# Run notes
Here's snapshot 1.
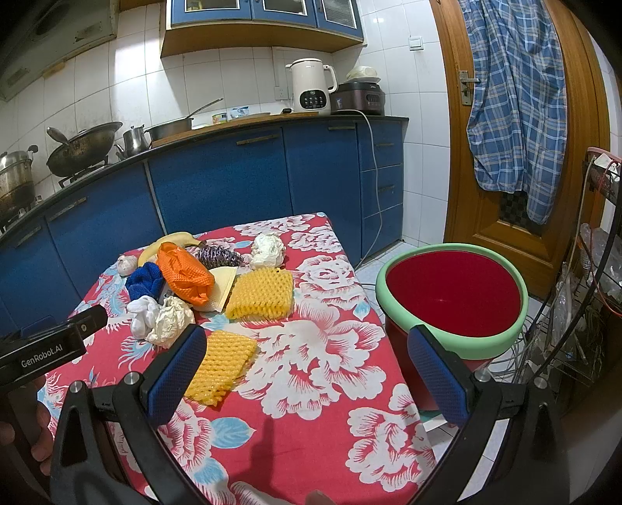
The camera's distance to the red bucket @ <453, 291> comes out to 41.4 cm.
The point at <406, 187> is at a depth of 129.9 cm.
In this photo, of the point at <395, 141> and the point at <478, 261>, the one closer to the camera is the point at <478, 261>.
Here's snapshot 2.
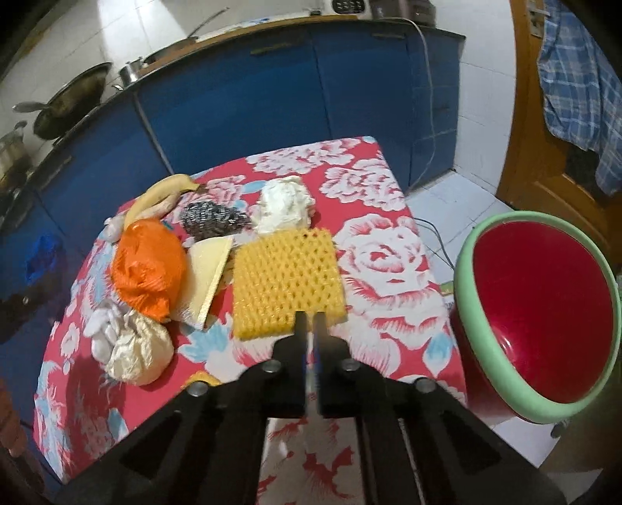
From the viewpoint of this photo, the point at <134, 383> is 12.7 cm away.
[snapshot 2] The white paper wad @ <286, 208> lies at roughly 19.3 cm from the camera.
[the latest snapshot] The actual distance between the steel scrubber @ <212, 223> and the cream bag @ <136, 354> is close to 14.7 cm.
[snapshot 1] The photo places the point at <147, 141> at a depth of 78.9 cm.
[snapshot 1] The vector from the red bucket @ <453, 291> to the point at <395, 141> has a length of 100.7 cm.
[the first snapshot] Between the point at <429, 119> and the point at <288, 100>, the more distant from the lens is the point at <288, 100>.
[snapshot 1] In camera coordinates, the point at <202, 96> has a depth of 91.9 cm.
